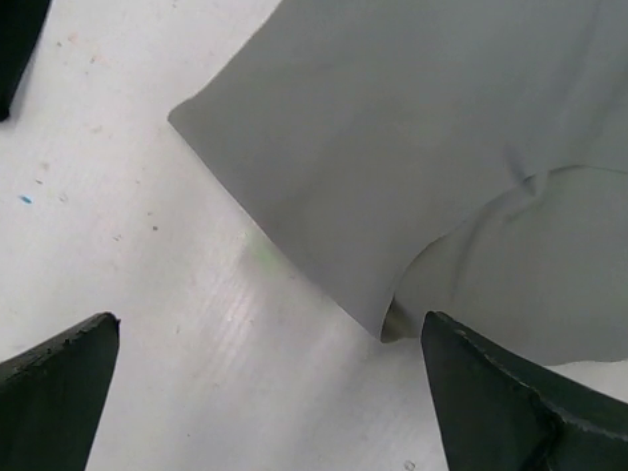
depth of the surface at <410, 80>
Roughly is fine. Answer in a sentence.
That's 197 mm.
depth of the surface at <73, 160>
Roughly is fine. Answer in a sentence.
That's 224 mm.
depth of the cloth at <504, 87>
Roughly is fine. Answer in a sentence.
That's 192 mm.
depth of the surface at <304, 353>
Roughly is fine. Answer in a sentence.
That's 214 mm.
depth of the surface at <508, 137>
Roughly is fine. Answer in a sentence.
That's 194 mm.
depth of the surface at <434, 202>
Roughly is fine. Answer in a sentence.
That's 200 mm.
From where this photo was taken, how far away is the surface at <369, 301>? Roughly is fine. Tell me briefly.
Somewhere near 207 mm.
Could you tell me how far apart the cloth at <504, 87> and the surface at <508, 137> really are? Roughly is fine. Tell me briefly.
About 19 mm apart.
